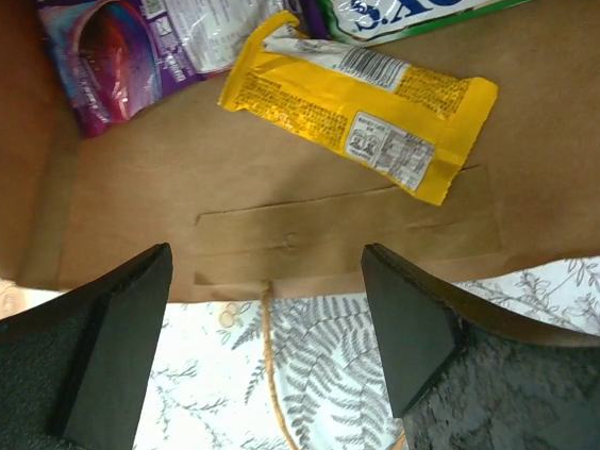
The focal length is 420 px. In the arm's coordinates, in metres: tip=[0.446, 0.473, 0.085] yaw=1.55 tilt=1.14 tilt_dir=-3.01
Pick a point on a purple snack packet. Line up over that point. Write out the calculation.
Purple snack packet: at (145, 18)
Going straight down, the gripper lands at: (307, 268)
Offset right in the picture ≈ -0.083 m
Offset up in the picture ≈ 0.140 m
Picture right, in the arm's axes = (cos(yaw), sin(yaw)) = (cos(1.55), sin(1.55)) = (0.021, 1.000)
Picture up, in the arm's axes = (-sin(yaw), cos(yaw)) = (-1.000, 0.021)
Move = offset right × picture right + offset up × picture up = -0.083 × (0.021, 1.000) + 0.140 × (-1.000, 0.021) = (-0.142, -0.080) m
New position = tip + move = (0.446, 0.473) + (-0.142, -0.080) = (0.304, 0.393) m
Length of the move = √((-0.142)² + (-0.080)²) = 0.163 m
Lined up before the move (within 0.02 m)? 0.163 ≥ 0.02, so no
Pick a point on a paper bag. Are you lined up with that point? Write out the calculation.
Paper bag: at (36, 206)
Going straight down, the gripper lands at: (307, 268)
Offset right in the picture ≈ -0.137 m
Offset up in the picture ≈ 0.033 m
Picture right, in the arm's axes = (cos(yaw), sin(yaw)) = (cos(1.55), sin(1.55)) = (0.021, 1.000)
Picture up, in the arm's axes = (-sin(yaw), cos(yaw)) = (-1.000, 0.021)
Move = offset right × picture right + offset up × picture up = -0.137 × (0.021, 1.000) + 0.033 × (-1.000, 0.021) = (-0.036, -0.136) m
New position = tip + move = (0.446, 0.473) + (-0.036, -0.136) = (0.410, 0.337) m
Length of the move = √((-0.036)² + (-0.136)²) = 0.141 m
Lined up (within 0.02 m)? 0.141 ≥ 0.02, so no
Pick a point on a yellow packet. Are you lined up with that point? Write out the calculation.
Yellow packet: at (403, 119)
Going straight down, the gripper lands at: (307, 268)
Offset right in the picture ≈ 0.051 m
Offset up in the picture ≈ 0.067 m
Picture right, in the arm's axes = (cos(yaw), sin(yaw)) = (cos(1.55), sin(1.55)) = (0.021, 1.000)
Picture up, in the arm's axes = (-sin(yaw), cos(yaw)) = (-1.000, 0.021)
Move = offset right × picture right + offset up × picture up = 0.051 × (0.021, 1.000) + 0.067 × (-1.000, 0.021) = (-0.066, 0.052) m
New position = tip + move = (0.446, 0.473) + (-0.066, 0.052) = (0.380, 0.525) m
Length of the move = √((-0.066)² + 0.052²) = 0.084 m
Lined up (within 0.02 m)? 0.084 ≥ 0.02, so no
